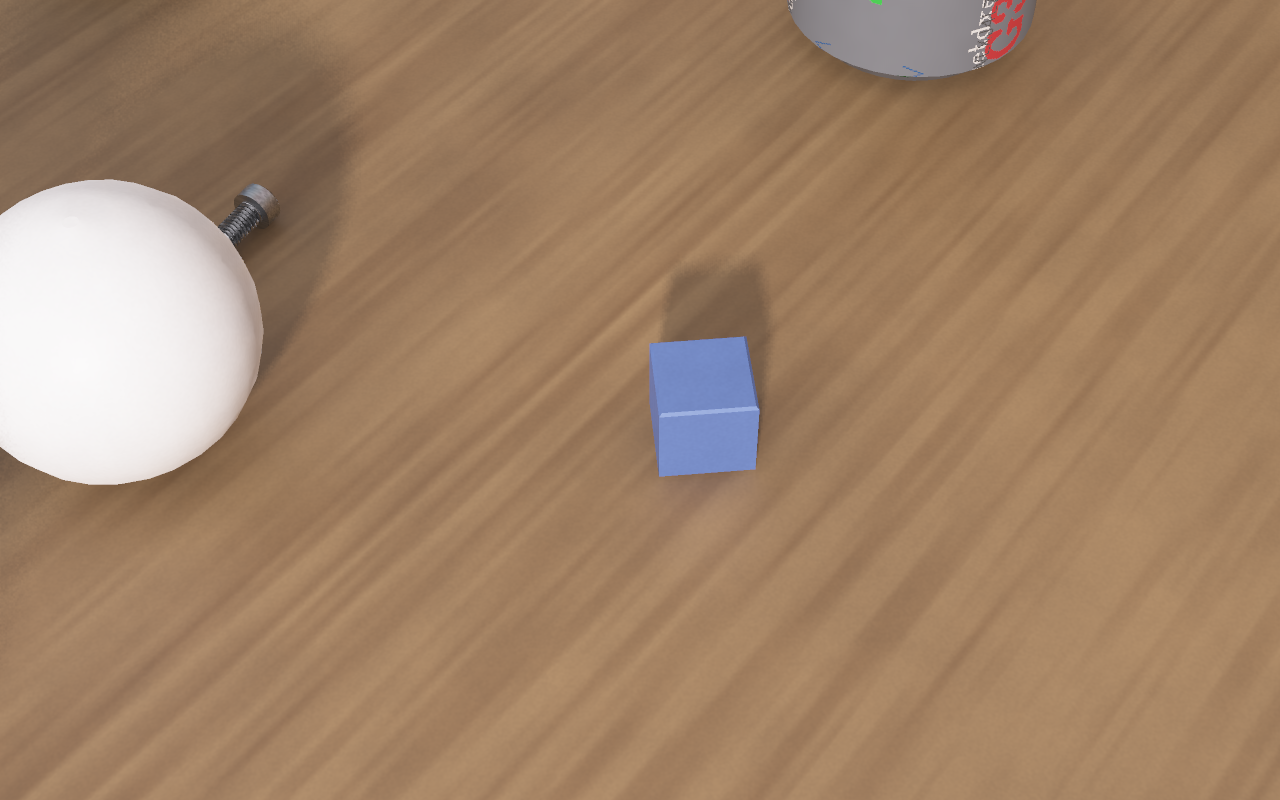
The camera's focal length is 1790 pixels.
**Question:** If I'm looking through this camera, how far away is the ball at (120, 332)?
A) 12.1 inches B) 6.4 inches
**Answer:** A

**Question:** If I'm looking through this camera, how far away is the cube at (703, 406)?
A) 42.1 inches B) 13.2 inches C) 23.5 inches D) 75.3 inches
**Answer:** B

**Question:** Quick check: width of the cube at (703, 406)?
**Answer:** 0.8 inches

